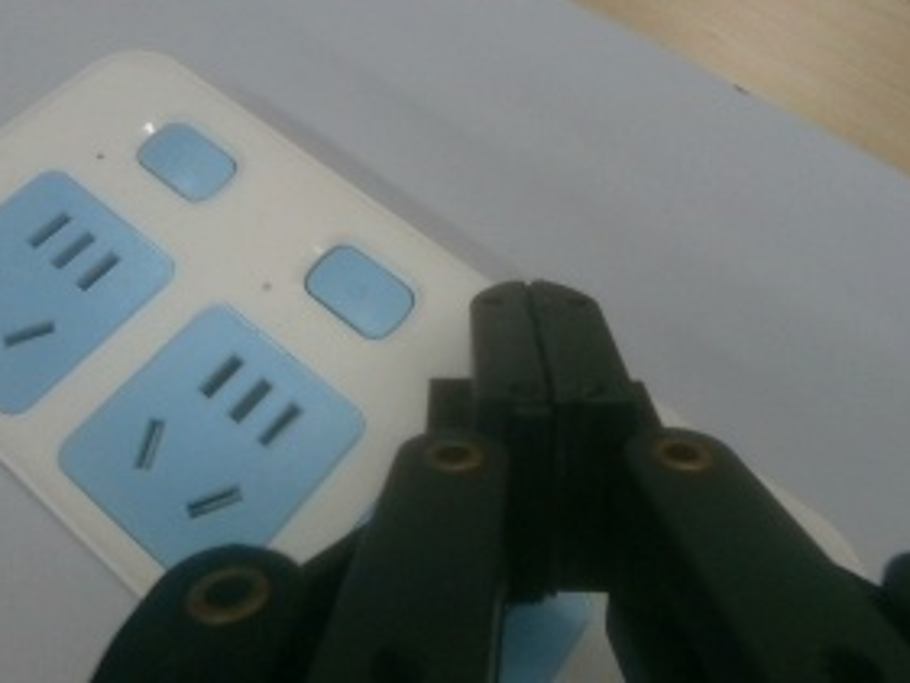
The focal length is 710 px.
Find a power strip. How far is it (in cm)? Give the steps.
Location: (105, 309)
Edges: (15, 475), (317, 163)
Apparent size = √((317 − 15)² + (475 − 163)²) = 434 px
Real size ≈ 7.0 cm
Depth = focal length × real size ÷ apparent size = 710 × 7.0 ÷ 434 = 11.5 cm
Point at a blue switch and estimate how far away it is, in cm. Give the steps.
Location: (357, 292)
Edges: (318, 260), (401, 322)
Apparent size = √((401 − 318)² + (322 − 260)²) = 104 px
Real size ≈ 1.8 cm
Depth = focal length × real size ÷ apparent size = 710 × 1.8 ÷ 104 = 12.3 cm
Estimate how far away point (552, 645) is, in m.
0.08
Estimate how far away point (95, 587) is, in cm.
12.4
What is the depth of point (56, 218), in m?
0.12
